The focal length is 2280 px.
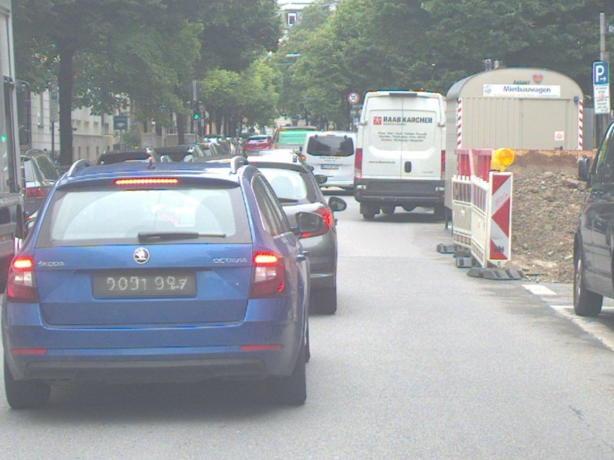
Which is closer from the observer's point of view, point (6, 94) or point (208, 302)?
point (208, 302)

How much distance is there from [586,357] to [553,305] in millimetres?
5574

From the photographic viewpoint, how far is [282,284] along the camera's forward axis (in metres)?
12.5

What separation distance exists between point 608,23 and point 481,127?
14193 mm

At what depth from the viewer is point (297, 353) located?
1239 cm

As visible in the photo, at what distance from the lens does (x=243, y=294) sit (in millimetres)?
12327

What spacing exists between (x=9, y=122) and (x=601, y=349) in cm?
748

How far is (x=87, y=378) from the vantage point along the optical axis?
1234cm

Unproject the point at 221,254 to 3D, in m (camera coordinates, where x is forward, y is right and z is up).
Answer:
(12.34, -0.46, -0.13)

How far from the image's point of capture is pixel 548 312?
21608mm

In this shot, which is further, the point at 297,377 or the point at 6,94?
the point at 6,94

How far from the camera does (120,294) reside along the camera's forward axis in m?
12.4

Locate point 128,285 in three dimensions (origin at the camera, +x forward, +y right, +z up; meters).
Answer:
(12.33, -0.96, -0.30)

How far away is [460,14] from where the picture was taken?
5106cm

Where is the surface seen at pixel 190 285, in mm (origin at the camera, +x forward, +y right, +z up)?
(12340, -630, -297)

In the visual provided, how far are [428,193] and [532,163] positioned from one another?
599 inches

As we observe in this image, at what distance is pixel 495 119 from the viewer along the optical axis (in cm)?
3889

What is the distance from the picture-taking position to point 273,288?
40.7ft

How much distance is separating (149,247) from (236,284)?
1.68 feet

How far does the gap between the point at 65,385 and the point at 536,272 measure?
14.8 meters
